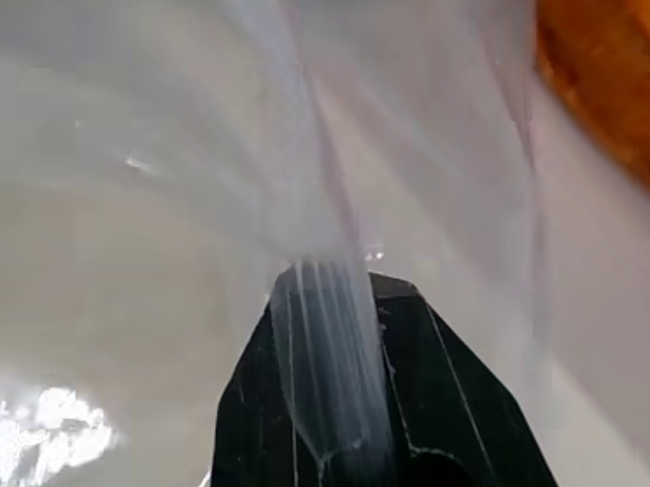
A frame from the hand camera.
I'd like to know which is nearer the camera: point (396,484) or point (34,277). Point (396,484)
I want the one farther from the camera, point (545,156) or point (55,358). Point (545,156)
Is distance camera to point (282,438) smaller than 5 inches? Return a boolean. True
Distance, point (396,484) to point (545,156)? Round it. 9 inches
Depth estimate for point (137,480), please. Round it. 5 inches
